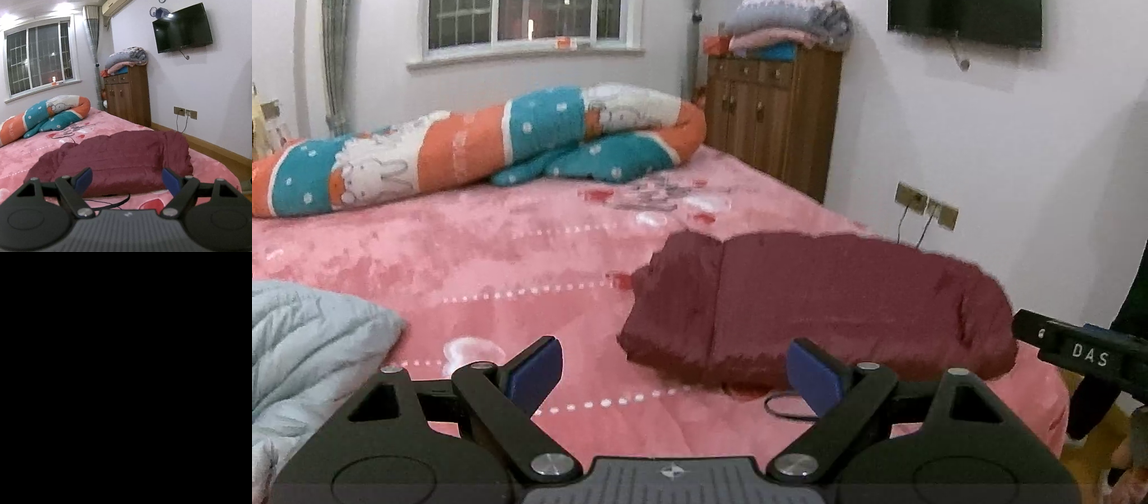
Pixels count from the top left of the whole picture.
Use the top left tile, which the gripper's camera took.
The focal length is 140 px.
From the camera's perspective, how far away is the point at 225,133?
99.9cm

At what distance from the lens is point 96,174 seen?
32.5 cm

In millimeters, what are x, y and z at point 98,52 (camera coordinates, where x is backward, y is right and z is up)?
(-2186, -461, 1251)

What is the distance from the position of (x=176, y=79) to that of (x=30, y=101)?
211.6 centimetres

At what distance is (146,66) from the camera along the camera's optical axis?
65.19 inches

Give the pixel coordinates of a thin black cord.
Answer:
(109,203)

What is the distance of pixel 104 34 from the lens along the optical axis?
2144 millimetres

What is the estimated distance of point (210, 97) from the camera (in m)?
1.064

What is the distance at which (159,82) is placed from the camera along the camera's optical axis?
1.562m

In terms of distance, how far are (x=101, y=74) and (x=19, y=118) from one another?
5.274 feet

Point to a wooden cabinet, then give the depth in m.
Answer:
(127, 95), 1.769 m

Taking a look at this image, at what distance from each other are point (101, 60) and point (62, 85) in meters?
0.759

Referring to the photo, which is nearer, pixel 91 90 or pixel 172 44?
pixel 172 44

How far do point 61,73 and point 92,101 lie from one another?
2.443 ft

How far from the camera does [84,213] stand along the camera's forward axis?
0.172ft

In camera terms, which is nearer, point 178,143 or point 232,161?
point 178,143

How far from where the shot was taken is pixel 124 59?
1.510m

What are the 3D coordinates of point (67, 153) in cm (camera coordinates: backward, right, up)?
(-40.2, -17.7, -8.1)

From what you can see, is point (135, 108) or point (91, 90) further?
point (91, 90)
